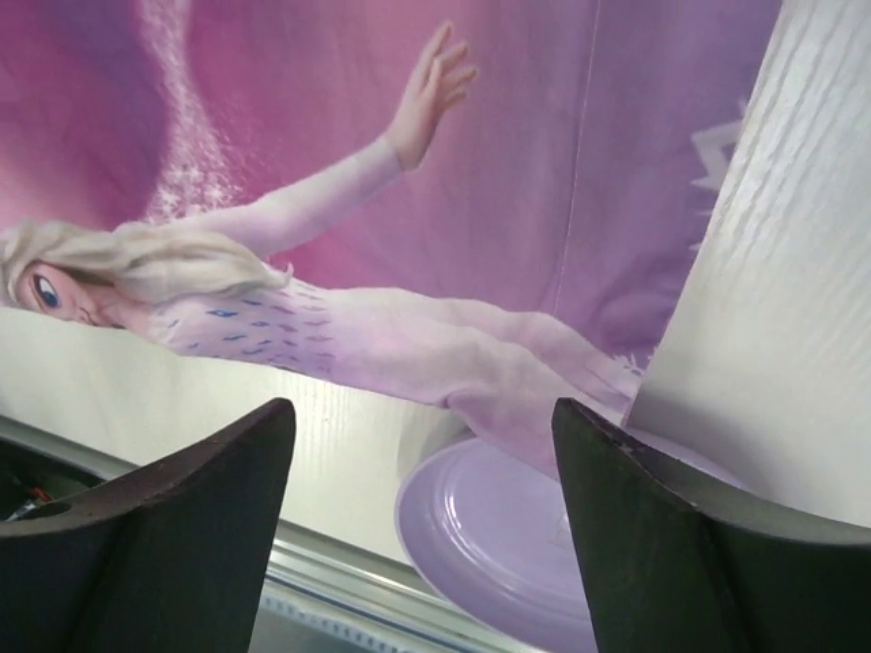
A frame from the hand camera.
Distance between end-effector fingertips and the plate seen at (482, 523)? Approximately 0.200 m.
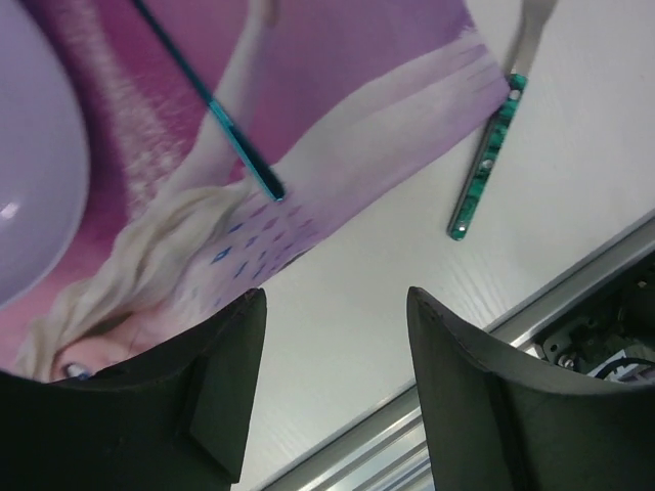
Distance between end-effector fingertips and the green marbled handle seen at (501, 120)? Approximately 0.190 m.
